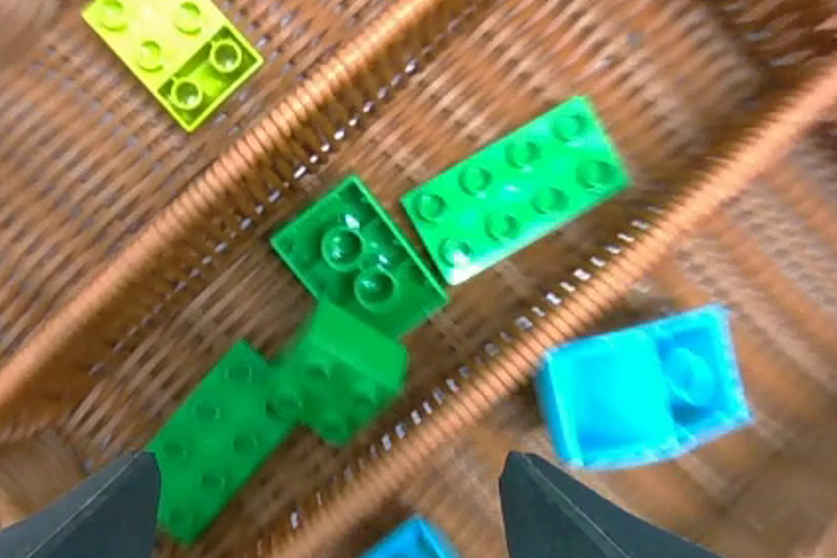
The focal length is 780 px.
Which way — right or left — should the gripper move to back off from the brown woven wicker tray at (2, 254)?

Right.

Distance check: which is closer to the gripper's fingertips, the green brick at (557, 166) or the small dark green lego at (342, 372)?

The small dark green lego.

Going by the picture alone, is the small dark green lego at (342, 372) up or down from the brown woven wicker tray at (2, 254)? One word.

Down.

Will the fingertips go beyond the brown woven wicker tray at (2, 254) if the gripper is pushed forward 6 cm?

No.

